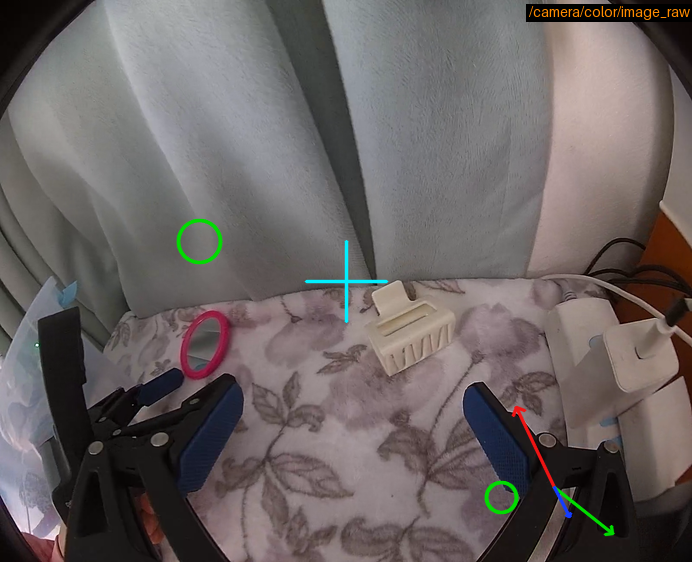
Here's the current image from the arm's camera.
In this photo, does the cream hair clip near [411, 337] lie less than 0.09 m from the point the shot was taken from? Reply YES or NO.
NO
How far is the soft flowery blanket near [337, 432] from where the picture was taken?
~0.15 m
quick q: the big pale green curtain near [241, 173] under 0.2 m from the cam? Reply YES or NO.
YES
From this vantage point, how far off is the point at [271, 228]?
~0.15 m
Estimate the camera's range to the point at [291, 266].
~0.19 m
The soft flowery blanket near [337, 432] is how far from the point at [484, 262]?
~0.16 m
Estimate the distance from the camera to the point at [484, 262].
~0.18 m
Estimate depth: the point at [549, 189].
~0.13 m
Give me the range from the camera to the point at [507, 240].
~0.16 m
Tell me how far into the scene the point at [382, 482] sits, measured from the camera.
~0.12 m
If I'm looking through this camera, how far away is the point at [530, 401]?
~0.12 m
